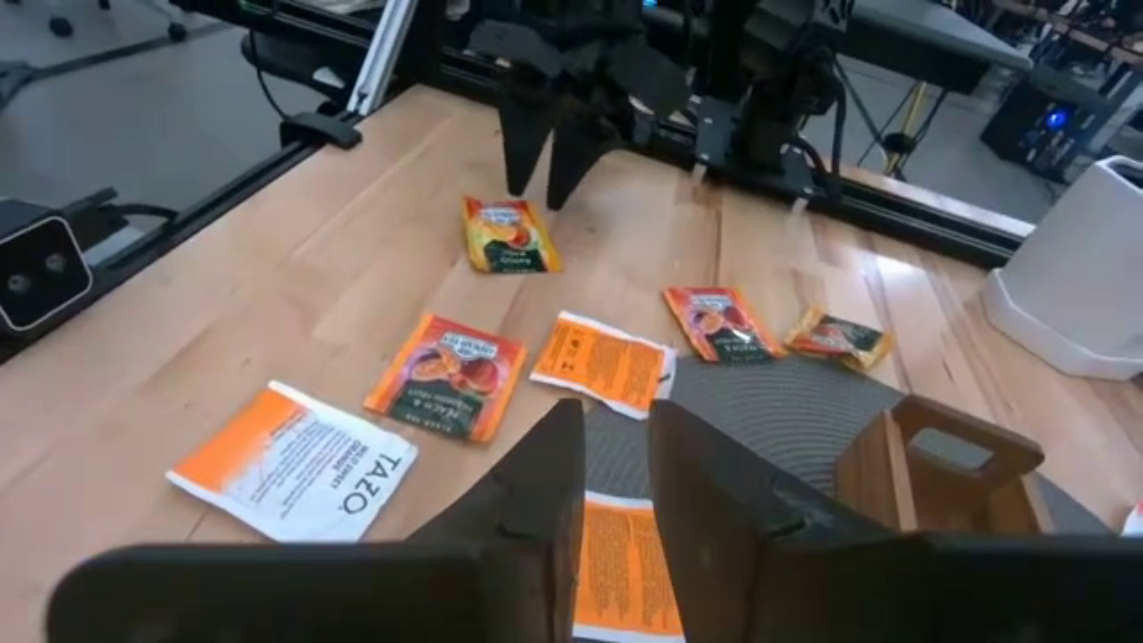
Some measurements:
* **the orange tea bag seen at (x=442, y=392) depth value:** 11.8 in
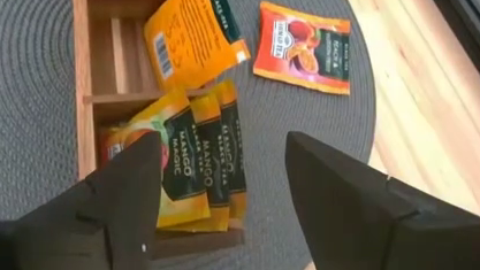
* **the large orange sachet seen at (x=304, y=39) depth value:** 11.5 in
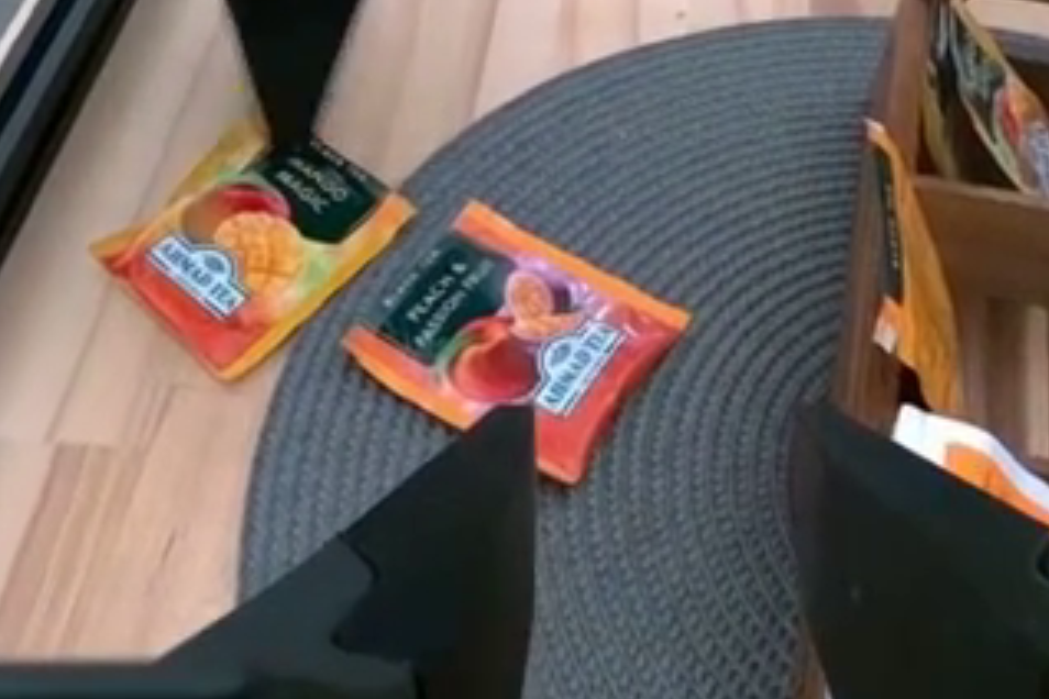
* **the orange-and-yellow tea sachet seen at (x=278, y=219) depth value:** 12.6 in
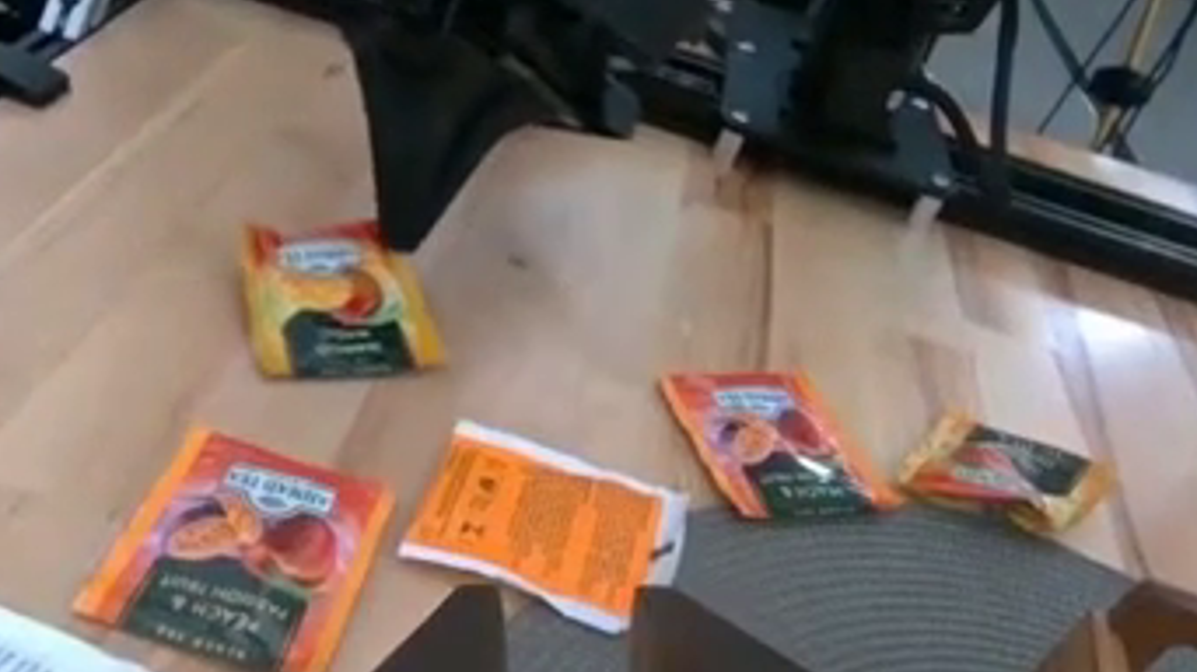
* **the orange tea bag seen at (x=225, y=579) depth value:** 11.8 in
